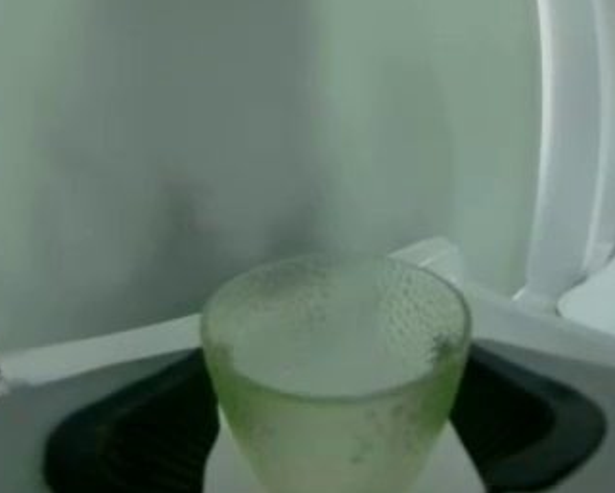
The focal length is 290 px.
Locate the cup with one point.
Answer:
(336, 390)

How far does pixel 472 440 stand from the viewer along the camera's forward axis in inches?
3.16

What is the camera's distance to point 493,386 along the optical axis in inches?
2.85

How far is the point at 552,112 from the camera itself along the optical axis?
0.553m

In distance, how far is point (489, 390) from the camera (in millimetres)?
74
